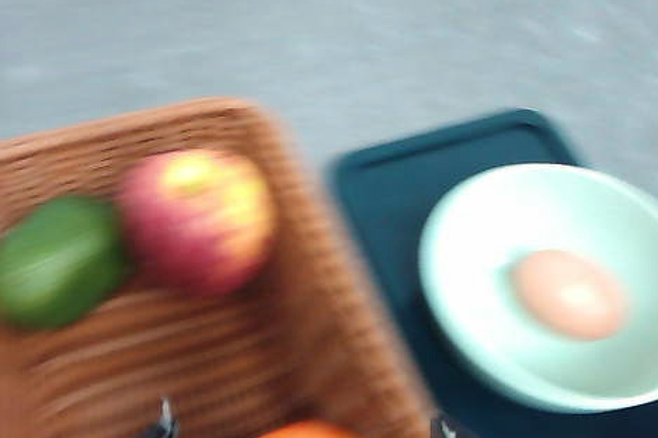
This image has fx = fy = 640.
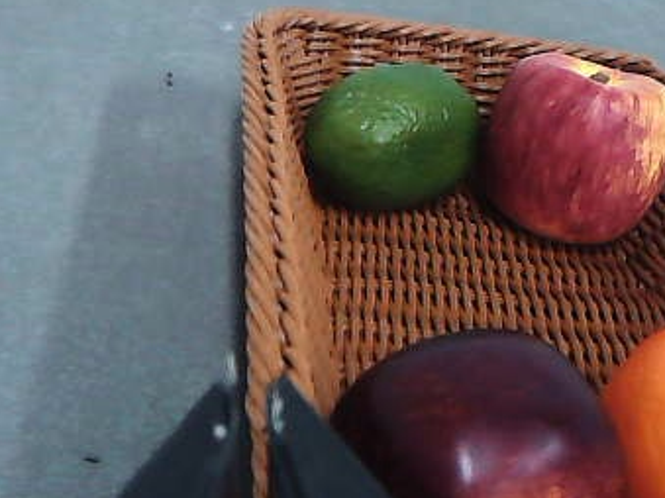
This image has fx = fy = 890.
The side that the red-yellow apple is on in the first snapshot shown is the left.
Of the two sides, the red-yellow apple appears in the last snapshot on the right.
